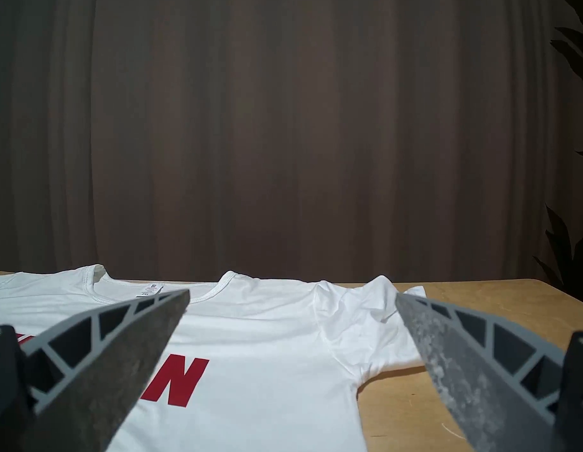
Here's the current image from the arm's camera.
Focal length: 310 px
### Report the depth value at the point at [72, 24].
Around 886 mm

### Find the depth of the point at [30, 219].
Around 1012 mm

### What depth would a depth sensor at the camera report for the point at [128, 43]?
Around 925 mm

### Quick check: how far is the point at [441, 202] from the point at [128, 43]?
Around 1174 mm

### Tell me the distance from the viewpoint to the point at [536, 223].
Around 1012 mm

### What is the direct line distance between the point at [72, 24] and the point at [529, 266]?
Around 1835 mm

### Give me the range from the camera to the point at [529, 266].
Around 1043 mm

### The point at [441, 202] is how far from the camera?
Around 1007 mm

